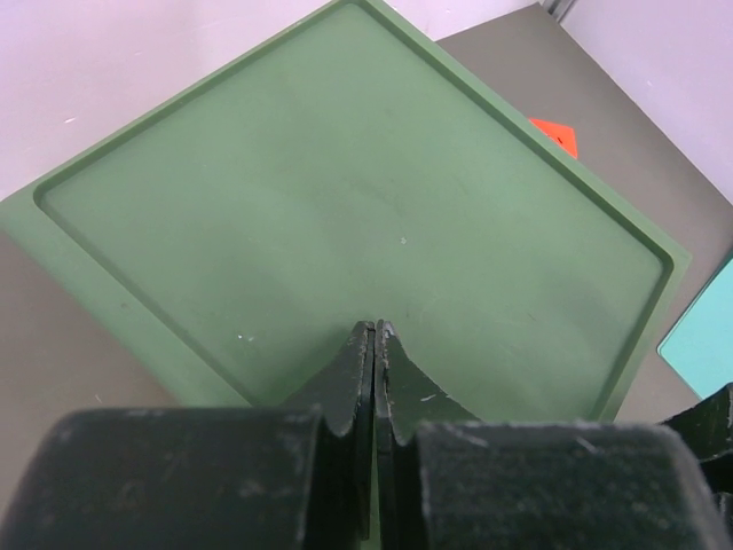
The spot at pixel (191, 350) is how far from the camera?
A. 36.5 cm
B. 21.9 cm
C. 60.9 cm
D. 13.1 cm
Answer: D
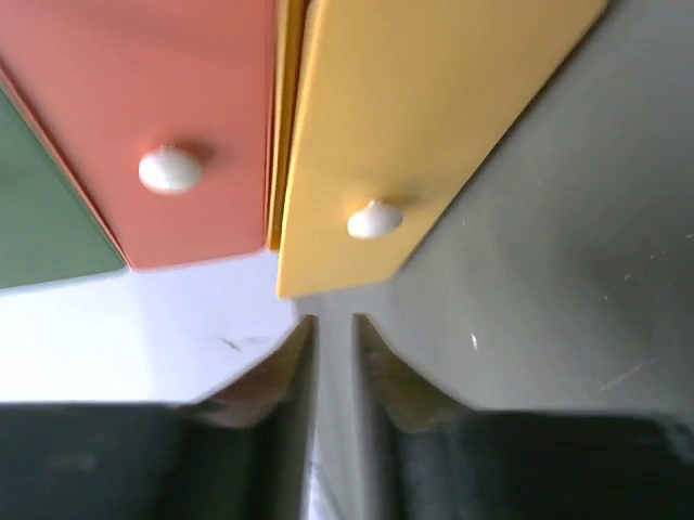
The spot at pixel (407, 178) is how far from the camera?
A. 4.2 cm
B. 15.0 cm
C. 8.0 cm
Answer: B
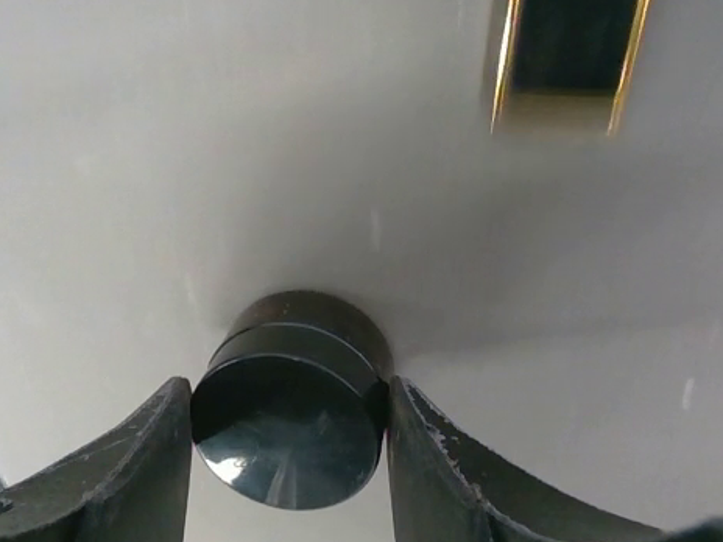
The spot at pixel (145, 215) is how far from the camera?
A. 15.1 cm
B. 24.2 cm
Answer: A
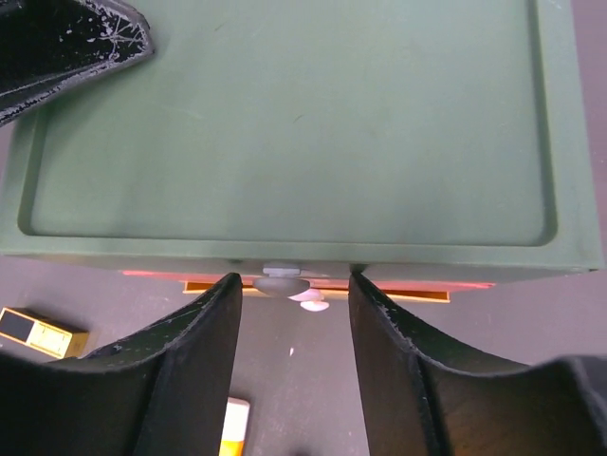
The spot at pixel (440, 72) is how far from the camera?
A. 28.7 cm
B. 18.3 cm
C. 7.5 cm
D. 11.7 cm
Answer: D
